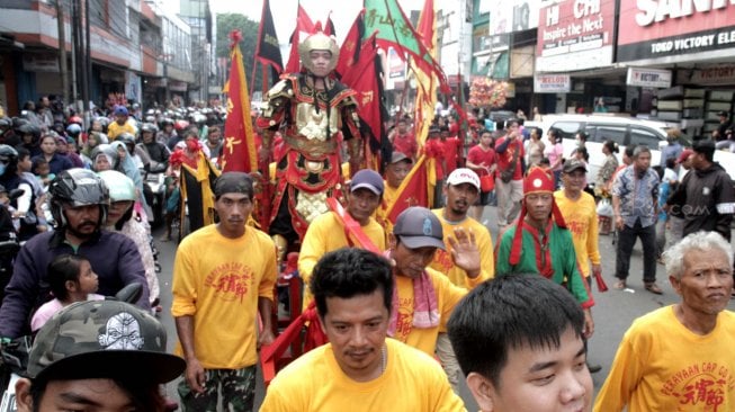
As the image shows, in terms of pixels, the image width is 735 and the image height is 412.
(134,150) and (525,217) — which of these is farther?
(134,150)

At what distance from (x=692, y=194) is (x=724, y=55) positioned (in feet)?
36.7

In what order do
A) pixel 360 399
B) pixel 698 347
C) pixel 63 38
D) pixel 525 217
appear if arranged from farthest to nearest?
pixel 63 38 > pixel 525 217 > pixel 698 347 > pixel 360 399

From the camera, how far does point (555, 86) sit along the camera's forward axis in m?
26.1

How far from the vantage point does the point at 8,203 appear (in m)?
6.32

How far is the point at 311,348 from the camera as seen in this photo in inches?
130

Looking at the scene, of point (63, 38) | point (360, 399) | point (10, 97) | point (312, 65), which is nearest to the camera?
point (360, 399)

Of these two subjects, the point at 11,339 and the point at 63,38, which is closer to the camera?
the point at 11,339

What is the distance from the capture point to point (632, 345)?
285 centimetres

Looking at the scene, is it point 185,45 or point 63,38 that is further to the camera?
point 185,45

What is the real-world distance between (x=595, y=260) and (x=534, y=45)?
2551 cm

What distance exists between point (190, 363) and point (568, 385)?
242 cm

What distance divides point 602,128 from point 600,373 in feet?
37.6

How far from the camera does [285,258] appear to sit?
5.93 meters

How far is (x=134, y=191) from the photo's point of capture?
14.0 ft

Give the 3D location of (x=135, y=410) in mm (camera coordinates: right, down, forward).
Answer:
(-546, 481, 1545)

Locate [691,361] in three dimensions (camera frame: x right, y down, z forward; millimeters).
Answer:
(1370, 659, 2773)

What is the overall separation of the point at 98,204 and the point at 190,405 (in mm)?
1263

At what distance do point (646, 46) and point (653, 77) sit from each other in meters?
1.13

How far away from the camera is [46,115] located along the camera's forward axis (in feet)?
51.9

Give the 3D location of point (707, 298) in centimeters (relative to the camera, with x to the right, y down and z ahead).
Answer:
(145, 40, 279)

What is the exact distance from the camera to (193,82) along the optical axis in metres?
60.8

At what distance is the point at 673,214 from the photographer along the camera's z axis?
25.0ft
